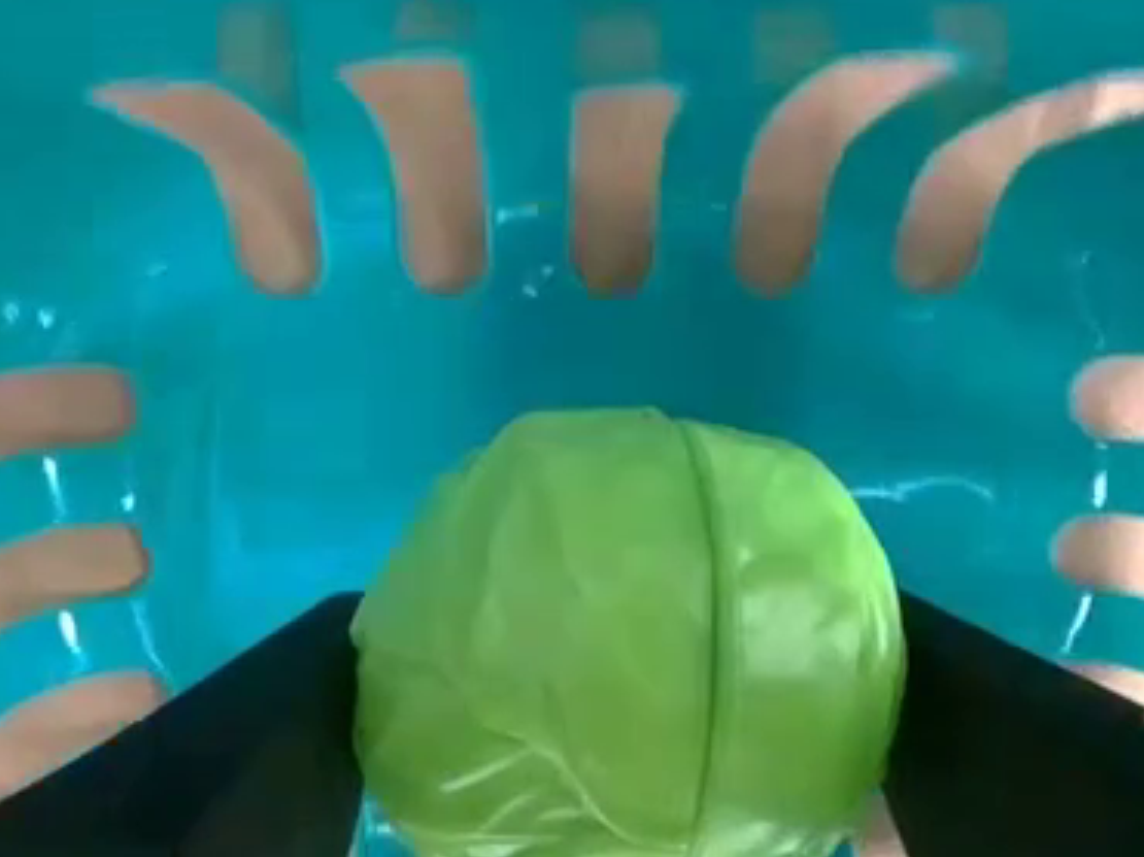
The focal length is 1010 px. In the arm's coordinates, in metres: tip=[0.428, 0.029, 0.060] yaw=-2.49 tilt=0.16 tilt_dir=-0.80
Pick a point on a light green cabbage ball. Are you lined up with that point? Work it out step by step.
Light green cabbage ball: at (629, 672)
Spot straight below the gripper: (630, 633)
Gap right in the picture ~ -0.003 m
Gap up in the picture ~ 0.008 m, ignoring height (the point only appears below the landing spot because of the viewpoint)
Picture right, in the arm's axes = (cos(yaw), sin(yaw)) = (cos(-2.49), sin(-2.49)) = (-0.795, -0.606)
Picture up, in the arm's axes = (-sin(yaw), cos(yaw)) = (0.606, -0.795)
Move = gap right * picture right + gap up * picture up = -0.003 * (-0.795, -0.606) + 0.008 * (0.606, -0.795) = (0.007, -0.005) m
New position = tip + move = (0.428, 0.029) + (0.007, -0.005) = (0.435, 0.024) m
Length of the move = sqrt(0.007**2 + (-0.005)**2) = 0.009 m
Lined up (within 0.02 m)? 0.009 < 0.02, so yes
